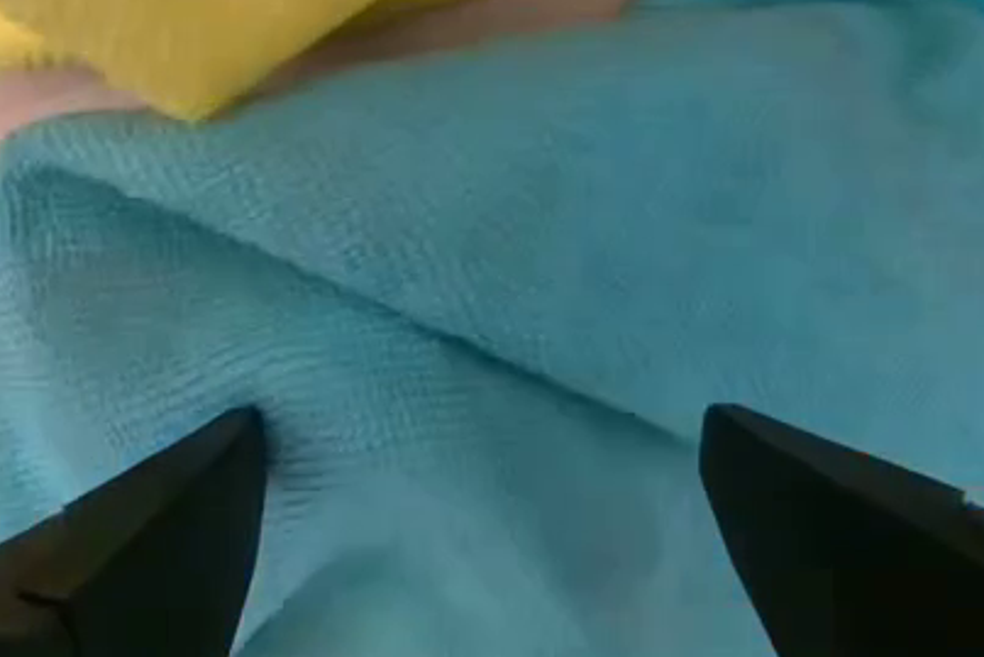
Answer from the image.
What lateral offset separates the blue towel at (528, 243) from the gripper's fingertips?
Estimate: 0.7 cm right.
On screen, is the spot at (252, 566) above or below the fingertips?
In the 2D image, the spot at (252, 566) is below the fingertips.
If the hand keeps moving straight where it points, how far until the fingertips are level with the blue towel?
It's 1.2 cm.
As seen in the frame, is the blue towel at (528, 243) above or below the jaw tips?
The blue towel at (528, 243) appears above the jaw tips in the frame.
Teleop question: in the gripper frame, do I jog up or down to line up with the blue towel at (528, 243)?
Shift up.
